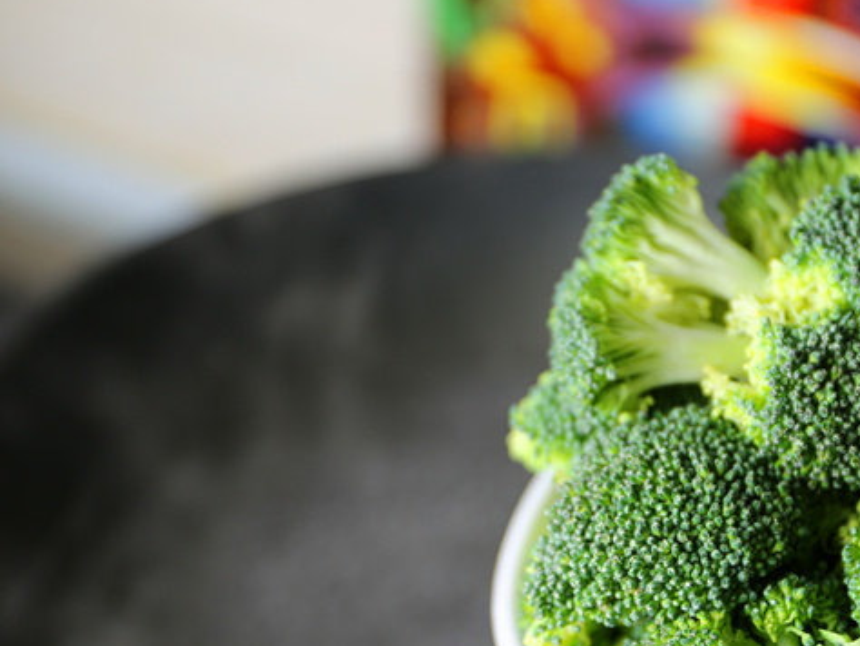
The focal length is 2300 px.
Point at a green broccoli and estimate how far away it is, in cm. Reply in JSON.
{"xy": [632, 311], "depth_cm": 38.7}
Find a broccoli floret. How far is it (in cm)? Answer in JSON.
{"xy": [850, 327], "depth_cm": 36.2}
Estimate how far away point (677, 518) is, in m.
0.360
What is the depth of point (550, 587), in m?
0.365
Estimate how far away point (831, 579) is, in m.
0.367
